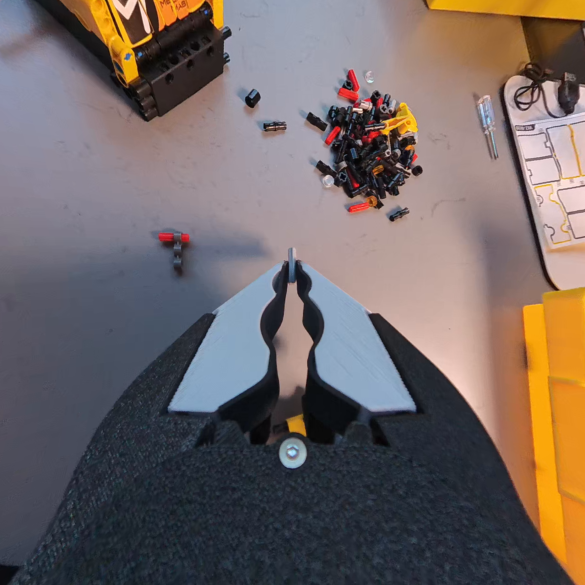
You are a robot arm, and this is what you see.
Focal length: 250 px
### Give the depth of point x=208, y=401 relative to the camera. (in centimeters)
Around 6.6 cm

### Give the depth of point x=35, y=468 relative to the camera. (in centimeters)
Around 12.2 cm

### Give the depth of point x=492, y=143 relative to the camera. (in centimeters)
Around 23.1 cm

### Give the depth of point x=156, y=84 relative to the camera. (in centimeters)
Around 13.6 cm

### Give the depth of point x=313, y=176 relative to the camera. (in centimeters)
Around 18.1 cm

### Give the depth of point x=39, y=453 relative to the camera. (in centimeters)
Around 12.3 cm

